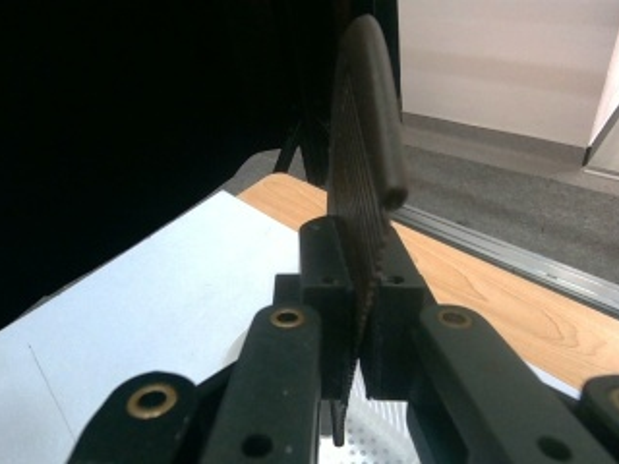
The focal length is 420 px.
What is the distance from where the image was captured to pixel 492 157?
5.389 feet

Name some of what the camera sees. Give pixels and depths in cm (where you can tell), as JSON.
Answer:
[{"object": "comb", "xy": [366, 145]}, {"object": "basket", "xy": [376, 432], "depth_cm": 31.4}]

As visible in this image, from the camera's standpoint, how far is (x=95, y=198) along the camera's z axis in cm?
105.6

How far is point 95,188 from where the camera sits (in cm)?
104.8

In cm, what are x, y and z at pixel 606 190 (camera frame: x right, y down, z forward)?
(98.4, -13.8, 139.4)

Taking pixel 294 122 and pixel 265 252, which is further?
pixel 294 122

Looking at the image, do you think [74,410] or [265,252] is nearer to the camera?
[74,410]

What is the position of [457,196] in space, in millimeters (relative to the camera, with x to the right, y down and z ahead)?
(528, -128, 1505)

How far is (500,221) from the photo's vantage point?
137.4 cm

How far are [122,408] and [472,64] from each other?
176.5 cm

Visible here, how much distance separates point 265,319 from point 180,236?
0.50 metres

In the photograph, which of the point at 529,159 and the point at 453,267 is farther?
the point at 529,159

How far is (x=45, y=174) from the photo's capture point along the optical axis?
947 millimetres

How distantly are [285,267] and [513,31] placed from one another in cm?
137.8

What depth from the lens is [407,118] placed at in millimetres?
1915

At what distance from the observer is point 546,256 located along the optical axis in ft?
4.04

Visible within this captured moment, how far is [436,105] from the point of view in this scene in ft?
5.83

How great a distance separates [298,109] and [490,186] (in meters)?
0.74
